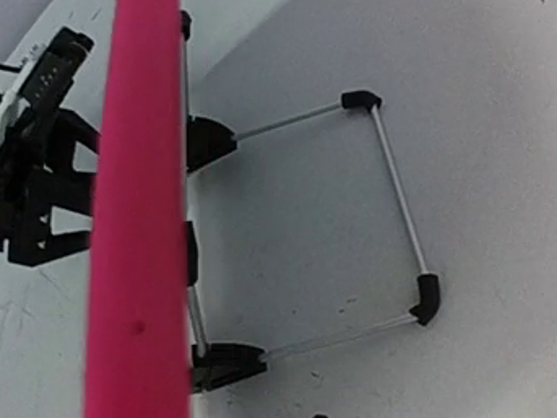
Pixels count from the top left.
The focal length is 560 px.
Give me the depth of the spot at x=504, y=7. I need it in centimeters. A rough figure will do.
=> 34 cm
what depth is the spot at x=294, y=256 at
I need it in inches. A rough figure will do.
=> 13 in
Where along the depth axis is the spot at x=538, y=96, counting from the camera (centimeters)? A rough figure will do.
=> 30 cm
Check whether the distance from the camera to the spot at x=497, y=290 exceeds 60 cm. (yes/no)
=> No
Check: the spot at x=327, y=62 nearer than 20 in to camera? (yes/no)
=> Yes
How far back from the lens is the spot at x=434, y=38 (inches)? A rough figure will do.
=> 14 in
